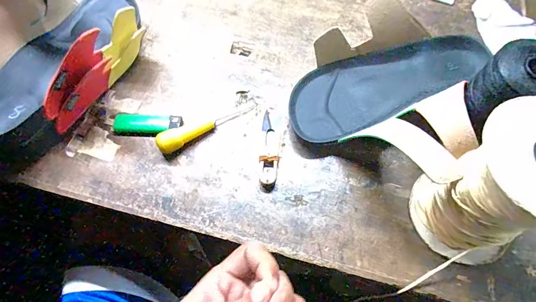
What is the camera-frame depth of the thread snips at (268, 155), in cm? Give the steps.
Edges: (269, 112), (262, 189)
Real span parallel to the image plane ≈ 9.1 cm
Apparent span = √((269 − 262)² + (189 − 112)²) = 77 px
Focal length ≈ 320 px
Depth = focal length × real span ÷ apparent span = 320 × 9.1 ÷ 77 = 37.8 cm
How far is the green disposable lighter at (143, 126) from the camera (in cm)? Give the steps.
Edges: (113, 121), (182, 125)
Real span parallel to the image plane ≈ 8.4 cm
Apparent span = √((182 − 113)² + (125 − 121)²) = 69 px
Depth = focal length × real span ÷ apparent span = 320 × 8.4 ÷ 69 = 39.0 cm
